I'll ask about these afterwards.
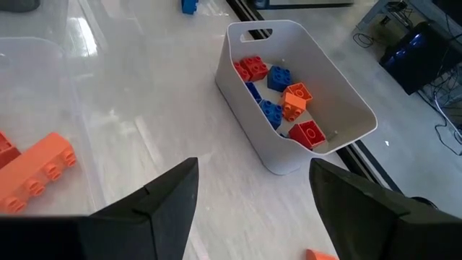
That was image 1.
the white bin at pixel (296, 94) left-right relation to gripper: right
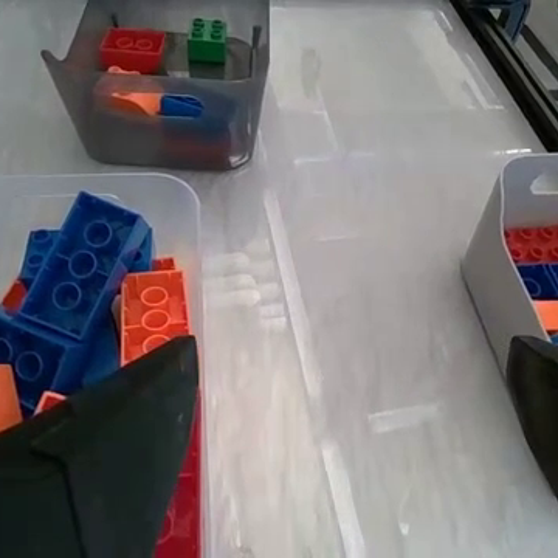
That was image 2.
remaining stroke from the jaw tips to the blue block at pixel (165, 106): 0.26 metres
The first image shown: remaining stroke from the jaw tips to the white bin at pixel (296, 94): 0.25 metres
